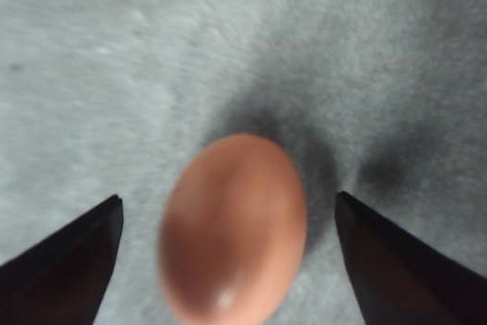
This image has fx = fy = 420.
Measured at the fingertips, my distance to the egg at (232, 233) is 1.4 cm.
